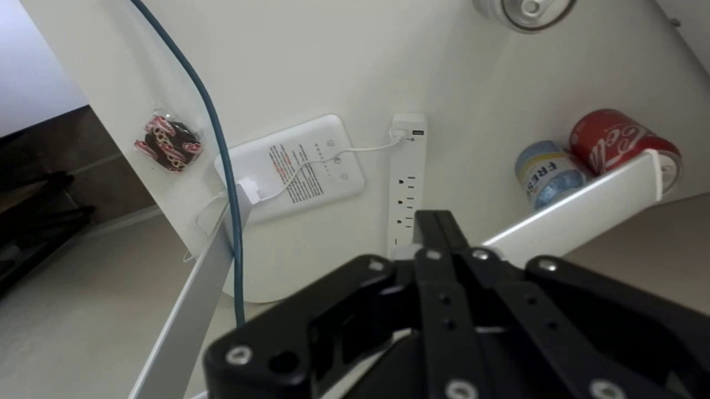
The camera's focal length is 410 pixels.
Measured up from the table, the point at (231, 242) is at 6.0 in.
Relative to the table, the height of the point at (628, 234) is 1.3 in.
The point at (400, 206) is 1.1 in above the table.
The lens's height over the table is 19.1 in.
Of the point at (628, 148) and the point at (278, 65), the point at (278, 65) is lower.
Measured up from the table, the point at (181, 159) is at 1.4 in.
